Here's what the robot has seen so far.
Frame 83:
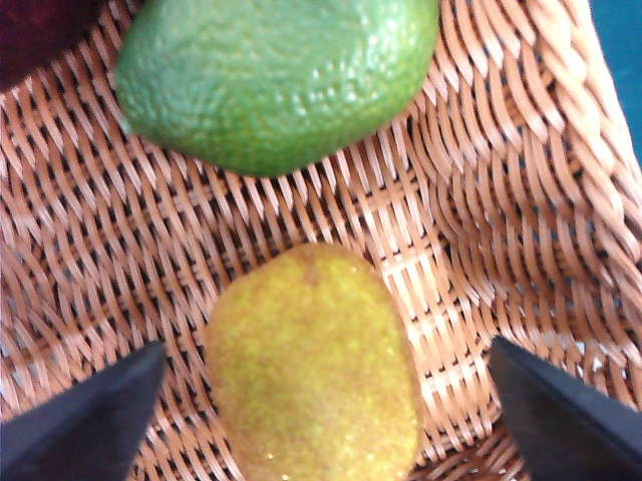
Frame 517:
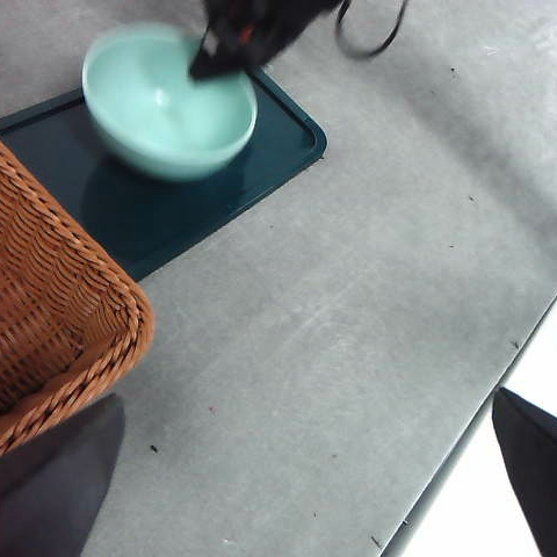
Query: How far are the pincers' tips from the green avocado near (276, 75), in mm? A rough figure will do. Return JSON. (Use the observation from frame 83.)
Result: {"result_mm": 71}
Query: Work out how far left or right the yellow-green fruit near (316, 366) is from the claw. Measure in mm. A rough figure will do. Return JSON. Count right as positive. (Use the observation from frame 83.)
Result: {"right_mm": -4}
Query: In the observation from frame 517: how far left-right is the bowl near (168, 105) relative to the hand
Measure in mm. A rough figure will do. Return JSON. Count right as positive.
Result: {"right_mm": -116}
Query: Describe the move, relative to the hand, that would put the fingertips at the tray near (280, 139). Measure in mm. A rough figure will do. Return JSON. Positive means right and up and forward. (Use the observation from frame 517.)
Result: {"right_mm": -29, "up_mm": 21, "forward_mm": 399}
